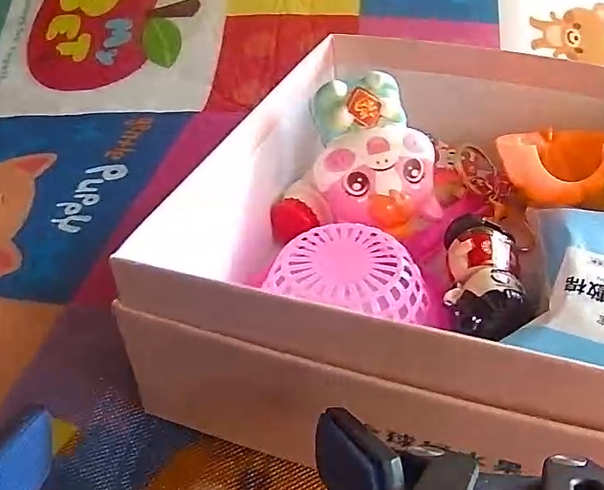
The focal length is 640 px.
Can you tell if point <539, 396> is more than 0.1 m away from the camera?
Yes
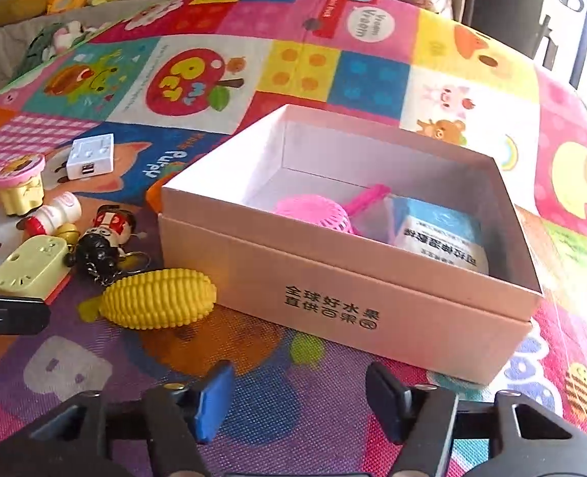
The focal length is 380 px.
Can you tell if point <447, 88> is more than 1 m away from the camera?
No
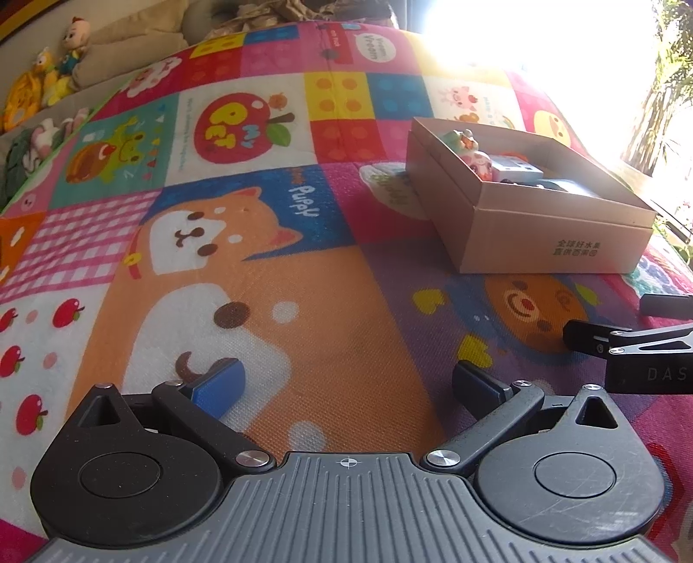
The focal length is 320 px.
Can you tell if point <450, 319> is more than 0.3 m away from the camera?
No
